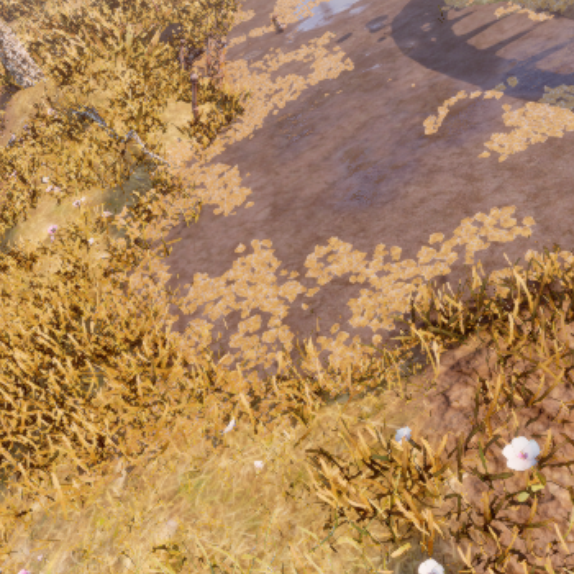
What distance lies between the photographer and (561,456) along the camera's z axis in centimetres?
358

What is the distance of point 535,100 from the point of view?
728 cm

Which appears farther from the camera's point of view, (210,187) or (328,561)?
(210,187)

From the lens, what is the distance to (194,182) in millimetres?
9138

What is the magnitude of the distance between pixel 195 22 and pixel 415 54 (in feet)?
32.3

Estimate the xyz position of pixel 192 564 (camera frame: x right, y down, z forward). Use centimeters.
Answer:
(-75, 223, 434)

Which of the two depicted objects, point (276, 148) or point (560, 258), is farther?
point (276, 148)

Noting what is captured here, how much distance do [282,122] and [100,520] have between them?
294 inches

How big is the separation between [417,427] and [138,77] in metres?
11.4

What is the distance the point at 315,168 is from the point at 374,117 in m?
1.44

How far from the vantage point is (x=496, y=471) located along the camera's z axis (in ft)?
11.9

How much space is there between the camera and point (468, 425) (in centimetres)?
396

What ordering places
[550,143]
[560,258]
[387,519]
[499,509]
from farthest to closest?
[550,143] > [560,258] > [387,519] > [499,509]

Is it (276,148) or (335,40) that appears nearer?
(276,148)

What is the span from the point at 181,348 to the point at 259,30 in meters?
11.0

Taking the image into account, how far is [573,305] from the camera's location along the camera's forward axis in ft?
15.0

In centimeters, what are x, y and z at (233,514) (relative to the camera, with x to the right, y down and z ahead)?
(-44, 192, 455)

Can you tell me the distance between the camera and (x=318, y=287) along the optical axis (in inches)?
257

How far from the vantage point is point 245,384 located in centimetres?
595

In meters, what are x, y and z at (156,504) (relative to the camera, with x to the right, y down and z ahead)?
(-1.18, 1.98, 4.92)

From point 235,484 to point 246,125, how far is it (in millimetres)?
7698

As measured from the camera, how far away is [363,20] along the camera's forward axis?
39.1 feet

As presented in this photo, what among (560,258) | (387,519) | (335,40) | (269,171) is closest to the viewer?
(387,519)
